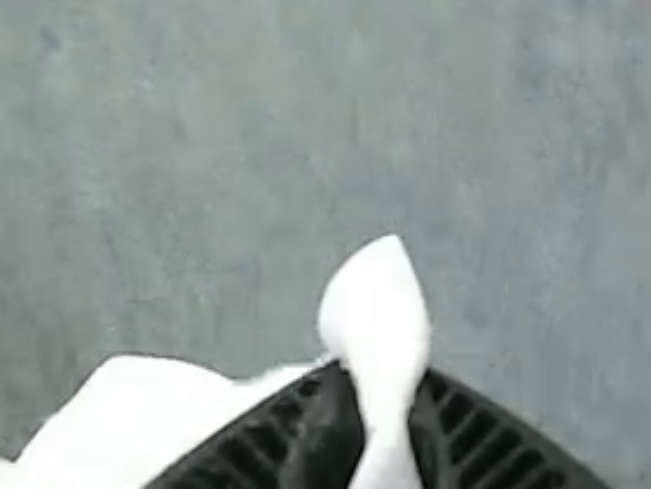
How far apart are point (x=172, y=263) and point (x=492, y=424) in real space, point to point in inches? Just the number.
10.4
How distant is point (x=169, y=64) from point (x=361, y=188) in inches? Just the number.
3.4
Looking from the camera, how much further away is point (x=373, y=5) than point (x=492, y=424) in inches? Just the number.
11.9
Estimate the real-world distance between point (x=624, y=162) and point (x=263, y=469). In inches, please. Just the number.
12.3
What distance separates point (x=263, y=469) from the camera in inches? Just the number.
4.4
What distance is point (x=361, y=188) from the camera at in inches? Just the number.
15.3
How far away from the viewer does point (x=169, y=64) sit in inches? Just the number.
16.0
